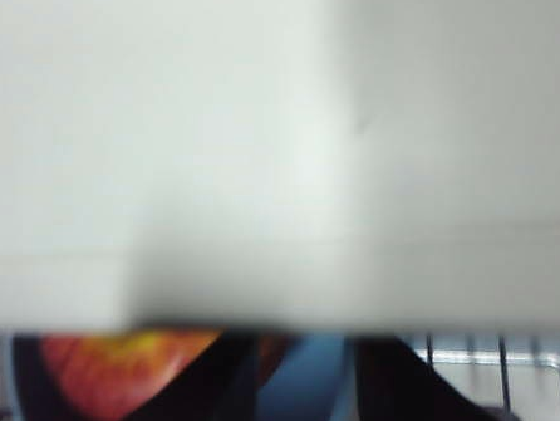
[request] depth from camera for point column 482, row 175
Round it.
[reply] around 9 cm
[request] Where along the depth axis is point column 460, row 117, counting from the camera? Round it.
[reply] around 9 cm
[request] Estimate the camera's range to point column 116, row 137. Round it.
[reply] around 11 cm
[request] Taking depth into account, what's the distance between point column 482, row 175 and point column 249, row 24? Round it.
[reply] around 5 cm
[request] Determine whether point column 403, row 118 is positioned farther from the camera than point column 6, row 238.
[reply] nope
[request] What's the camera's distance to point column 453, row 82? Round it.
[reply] around 9 cm
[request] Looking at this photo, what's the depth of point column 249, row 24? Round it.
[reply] around 10 cm
